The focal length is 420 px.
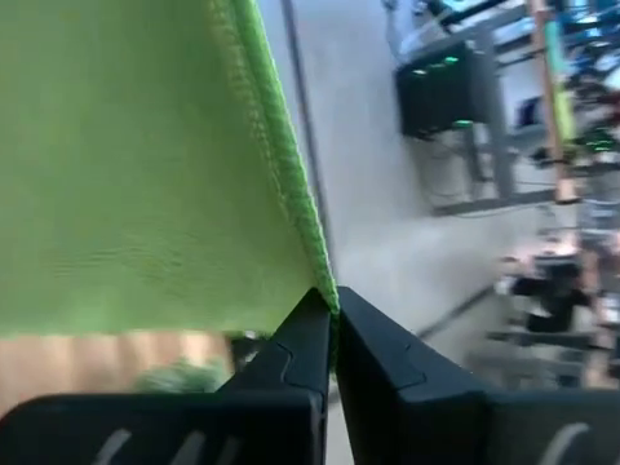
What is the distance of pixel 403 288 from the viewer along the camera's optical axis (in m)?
2.541

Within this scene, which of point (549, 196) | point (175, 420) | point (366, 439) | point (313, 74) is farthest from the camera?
point (549, 196)

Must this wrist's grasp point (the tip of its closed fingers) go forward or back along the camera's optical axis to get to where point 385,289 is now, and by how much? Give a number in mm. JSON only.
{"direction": "forward", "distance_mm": 2289}

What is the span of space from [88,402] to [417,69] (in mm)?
2946

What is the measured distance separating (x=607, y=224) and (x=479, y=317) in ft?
3.860

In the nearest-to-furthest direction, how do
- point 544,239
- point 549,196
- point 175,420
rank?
point 175,420 → point 549,196 → point 544,239

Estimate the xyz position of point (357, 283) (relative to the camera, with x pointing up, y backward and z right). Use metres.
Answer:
(-0.266, -2.209, 0.243)

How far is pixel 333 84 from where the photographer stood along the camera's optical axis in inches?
88.15

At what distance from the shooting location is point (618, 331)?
122.87 inches

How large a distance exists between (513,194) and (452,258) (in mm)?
640

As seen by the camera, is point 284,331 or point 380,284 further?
point 380,284

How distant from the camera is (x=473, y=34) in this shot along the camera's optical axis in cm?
258.9

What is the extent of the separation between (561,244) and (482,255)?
38.59 inches

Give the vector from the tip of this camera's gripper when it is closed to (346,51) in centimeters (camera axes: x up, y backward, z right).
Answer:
(103.5, -225.2, 19.8)

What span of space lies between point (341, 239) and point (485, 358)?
1893mm

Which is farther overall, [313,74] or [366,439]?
[313,74]

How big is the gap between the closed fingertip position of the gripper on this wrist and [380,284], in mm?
2300

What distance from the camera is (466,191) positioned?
10.459ft

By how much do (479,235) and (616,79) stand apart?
1.364 m

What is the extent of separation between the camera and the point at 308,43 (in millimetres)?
2114

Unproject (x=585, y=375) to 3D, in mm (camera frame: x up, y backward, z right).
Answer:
(-996, -2993, 1920)

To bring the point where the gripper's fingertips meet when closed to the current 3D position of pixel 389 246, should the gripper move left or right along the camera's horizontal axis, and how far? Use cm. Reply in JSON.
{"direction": "right", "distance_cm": 45.3}

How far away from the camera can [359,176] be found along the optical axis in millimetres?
2327

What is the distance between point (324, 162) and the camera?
2118 millimetres

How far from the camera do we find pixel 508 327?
12.154ft

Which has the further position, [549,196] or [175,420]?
[549,196]

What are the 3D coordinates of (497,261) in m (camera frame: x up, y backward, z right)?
(-0.251, -3.697, 1.618)
